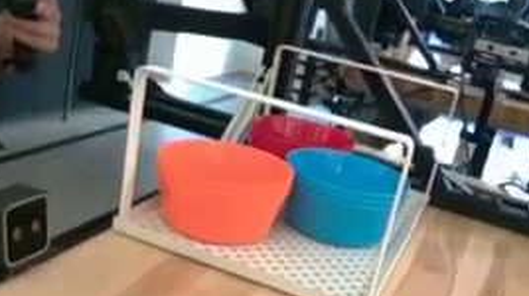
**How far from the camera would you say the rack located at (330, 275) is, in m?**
0.532 m.

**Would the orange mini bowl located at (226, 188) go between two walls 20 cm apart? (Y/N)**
Y.

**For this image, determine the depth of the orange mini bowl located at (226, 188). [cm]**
52.5 cm.

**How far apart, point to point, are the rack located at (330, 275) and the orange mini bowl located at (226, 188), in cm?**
11.2 cm.

